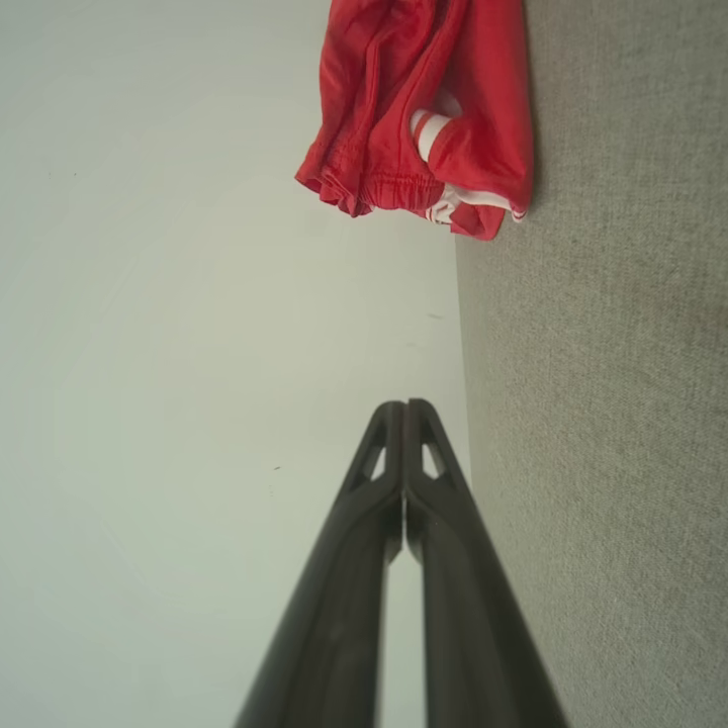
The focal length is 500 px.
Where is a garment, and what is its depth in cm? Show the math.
Pixel: (423, 101)
Edge pixels: (322, 120), (531, 120)
Size in the image = 531 - 322 = 209 px
Physical size: about 8.4 cm
Distance from the camera = focal length * physical size / size in the image = 500 * 8.4 / 209 = 20.1 cm
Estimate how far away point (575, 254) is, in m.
0.17
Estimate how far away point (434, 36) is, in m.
0.18
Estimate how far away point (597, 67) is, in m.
0.14
